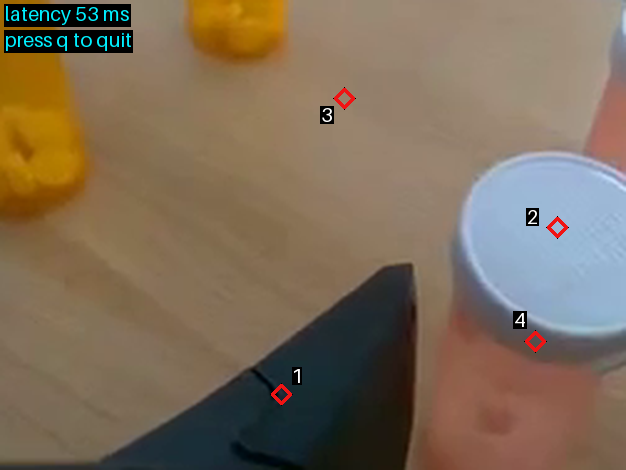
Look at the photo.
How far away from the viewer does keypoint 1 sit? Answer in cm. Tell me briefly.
The z-distance from the camera to keypoint 1 is 7.3 centimetres.

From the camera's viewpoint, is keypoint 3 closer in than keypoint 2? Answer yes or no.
No

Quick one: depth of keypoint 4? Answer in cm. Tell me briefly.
The estimated depth of keypoint 4 from the camera is 8.5 centimetres.

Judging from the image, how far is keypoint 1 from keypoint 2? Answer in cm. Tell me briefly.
Keypoint 1 and keypoint 2 are 3.7 centimetres apart.

